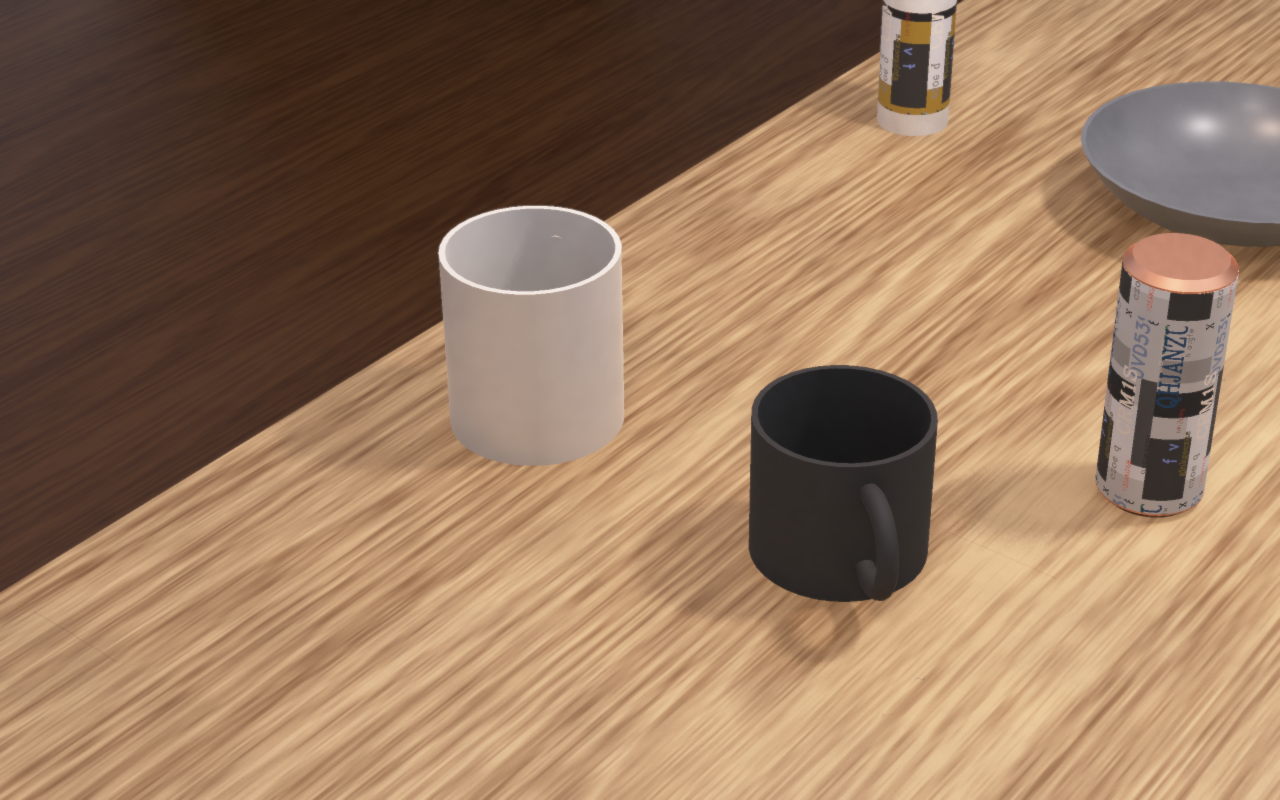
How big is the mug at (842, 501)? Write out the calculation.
Real size ≈ 11.5 cm
Opposite edges: (840, 601), (845, 365)
Size in pixels = √((845 − 840)² + (601 − 365)²) = 236 px
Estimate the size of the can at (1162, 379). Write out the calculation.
Real size ≈ 13.9 cm
Opposite edges: (1142, 515), (1185, 234)
Size in pixels = √((1185 − 1142)² + (515 − 234)²) = 284 px
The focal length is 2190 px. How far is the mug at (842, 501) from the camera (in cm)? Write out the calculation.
Depth = focal length × real size ÷ size in pixels = 2190 × 11.5 ÷ 236 = 106.7 cm
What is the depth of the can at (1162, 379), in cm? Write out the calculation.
Depth = focal length × real size ÷ size in pixels = 2190 × 13.9 ÷ 284 = 107.2 cm
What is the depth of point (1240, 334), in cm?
121.8
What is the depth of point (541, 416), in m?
1.101
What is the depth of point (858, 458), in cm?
107.5
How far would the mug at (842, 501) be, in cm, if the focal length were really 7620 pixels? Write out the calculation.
Depth = focal length × real size ÷ size in pixels = 7620 × 11.5 ÷ 236 = 371.3 cm
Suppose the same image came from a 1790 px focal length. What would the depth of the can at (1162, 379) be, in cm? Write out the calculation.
Depth = focal length × real size ÷ size in pixels = 1790 × 13.9 ÷ 284 = 87.6 cm
